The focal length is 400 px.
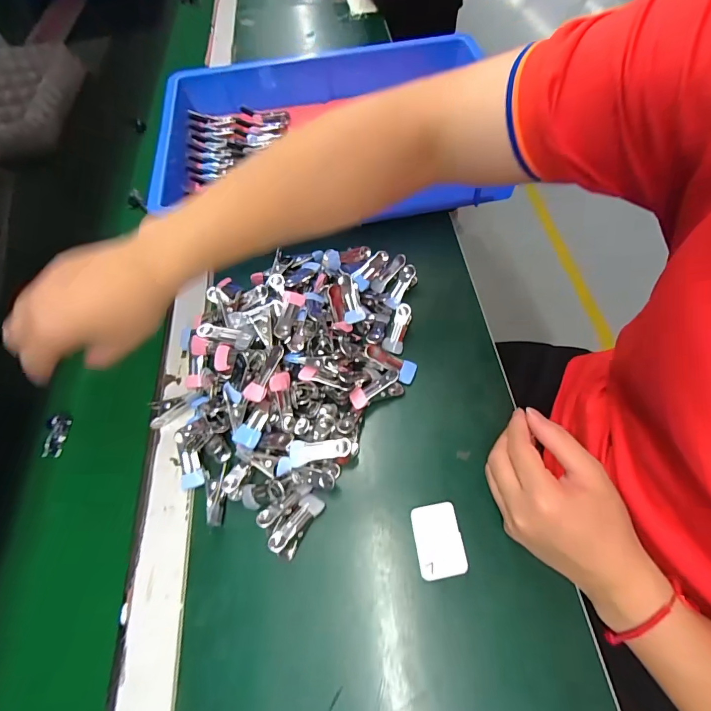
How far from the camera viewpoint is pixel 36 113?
0.63 meters

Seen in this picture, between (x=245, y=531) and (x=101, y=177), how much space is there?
2.269 ft

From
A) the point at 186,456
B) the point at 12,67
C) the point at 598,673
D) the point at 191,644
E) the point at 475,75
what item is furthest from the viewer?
the point at 12,67

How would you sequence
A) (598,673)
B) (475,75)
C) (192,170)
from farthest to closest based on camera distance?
(192,170) > (598,673) > (475,75)

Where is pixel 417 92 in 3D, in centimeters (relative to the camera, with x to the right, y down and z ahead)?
(4.3, -17.8, 25.2)

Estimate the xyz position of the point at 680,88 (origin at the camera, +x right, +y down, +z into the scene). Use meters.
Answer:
(0.162, -0.133, 0.171)

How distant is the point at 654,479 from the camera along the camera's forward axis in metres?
0.30

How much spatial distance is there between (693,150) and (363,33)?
31.87 inches

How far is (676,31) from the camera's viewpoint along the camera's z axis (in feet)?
0.54

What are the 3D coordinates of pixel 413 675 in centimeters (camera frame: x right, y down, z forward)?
(4.4, 22.5, 29.5)

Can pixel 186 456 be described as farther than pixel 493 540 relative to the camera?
Yes

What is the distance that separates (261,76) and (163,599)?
0.64 meters

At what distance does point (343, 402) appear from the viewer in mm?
379

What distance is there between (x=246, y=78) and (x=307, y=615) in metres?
0.66

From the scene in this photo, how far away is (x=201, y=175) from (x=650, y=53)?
48.6cm

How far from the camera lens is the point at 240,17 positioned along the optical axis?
79.0cm

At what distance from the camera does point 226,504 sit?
14.34 inches

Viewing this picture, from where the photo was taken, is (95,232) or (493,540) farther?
(95,232)

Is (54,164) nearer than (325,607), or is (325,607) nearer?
(325,607)

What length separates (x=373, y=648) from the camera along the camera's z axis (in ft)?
1.00

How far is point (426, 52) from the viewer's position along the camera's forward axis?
1.790 ft

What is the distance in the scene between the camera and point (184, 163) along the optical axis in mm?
520

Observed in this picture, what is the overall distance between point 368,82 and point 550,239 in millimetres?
467
